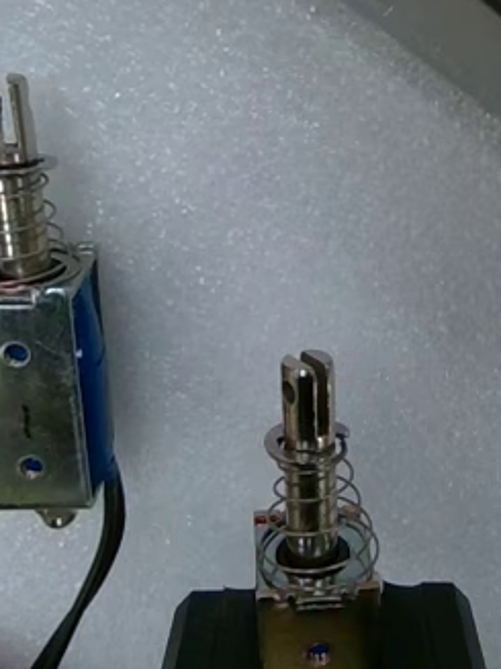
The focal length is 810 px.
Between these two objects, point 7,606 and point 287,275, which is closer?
point 287,275

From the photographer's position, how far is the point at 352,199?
0.10 meters

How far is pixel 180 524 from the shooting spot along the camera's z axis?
12.4 centimetres

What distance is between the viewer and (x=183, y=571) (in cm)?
12.8

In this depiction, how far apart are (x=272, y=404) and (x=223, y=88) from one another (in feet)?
0.14

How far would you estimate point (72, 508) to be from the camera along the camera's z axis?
0.348ft

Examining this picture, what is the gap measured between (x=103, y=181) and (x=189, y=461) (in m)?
0.04

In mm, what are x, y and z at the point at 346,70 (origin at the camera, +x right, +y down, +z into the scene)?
(12, -32, 94)

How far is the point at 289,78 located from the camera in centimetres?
9.5

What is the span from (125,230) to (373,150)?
0.03m

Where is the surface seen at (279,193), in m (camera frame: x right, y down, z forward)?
(0.004, -0.018, 0.101)

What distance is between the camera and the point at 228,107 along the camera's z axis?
3.81 inches

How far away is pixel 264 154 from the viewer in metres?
0.10

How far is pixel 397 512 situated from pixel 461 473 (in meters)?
0.01

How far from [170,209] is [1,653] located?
77mm

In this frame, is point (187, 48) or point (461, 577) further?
point (461, 577)

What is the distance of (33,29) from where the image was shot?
9.4 cm

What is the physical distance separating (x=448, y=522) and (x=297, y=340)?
38 mm

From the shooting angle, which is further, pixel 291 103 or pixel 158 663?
pixel 158 663

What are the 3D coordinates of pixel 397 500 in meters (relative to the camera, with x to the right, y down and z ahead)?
(0.022, 0.024, 0.121)

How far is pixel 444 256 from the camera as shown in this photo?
0.342ft
